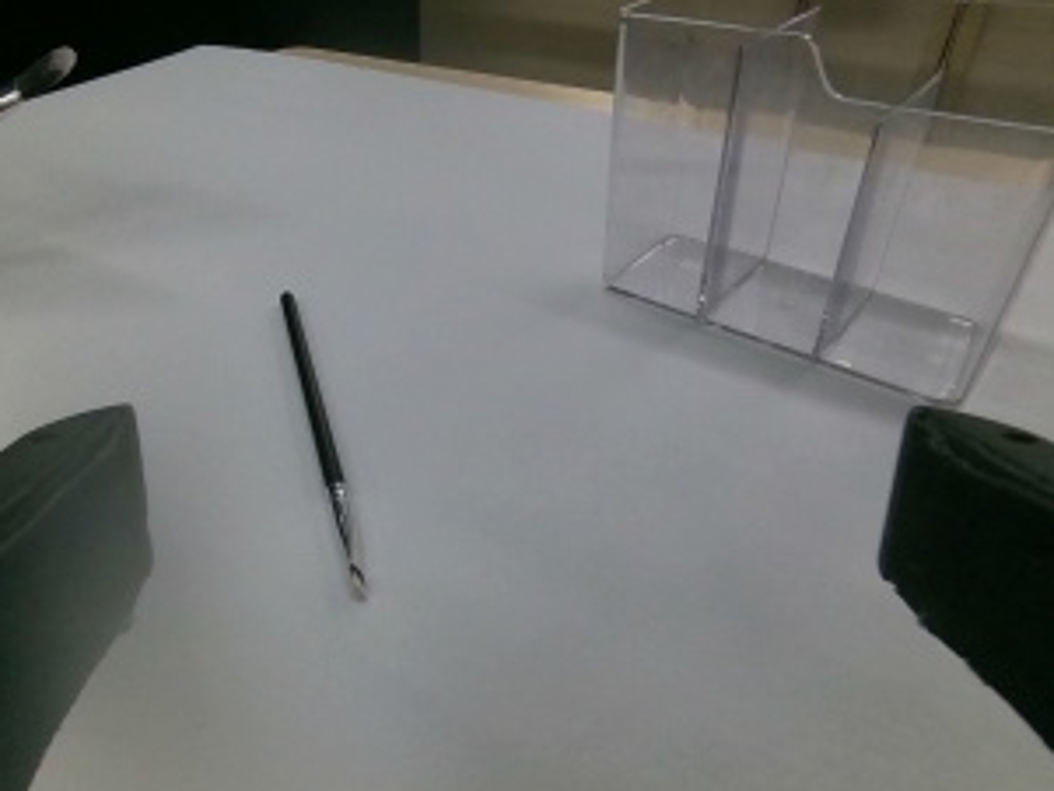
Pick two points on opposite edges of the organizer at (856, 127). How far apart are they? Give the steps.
Actual size ≈ 12.5 cm
Edge pixels: (610, 177), (1050, 206)
Size in the image = √((1050 − 610)² + (206 − 177)²) = 441 px
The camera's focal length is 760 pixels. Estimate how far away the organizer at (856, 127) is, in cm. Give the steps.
Distance from the camera = focal length × actual size / size in the image = 760 × 12.5 / 441 = 21.5 cm
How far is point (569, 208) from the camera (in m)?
0.357
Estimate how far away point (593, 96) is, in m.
0.558
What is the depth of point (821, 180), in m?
0.219
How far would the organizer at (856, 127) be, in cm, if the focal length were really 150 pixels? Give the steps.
Distance from the camera = focal length × actual size / size in the image = 150 × 12.5 / 441 = 4.3 cm
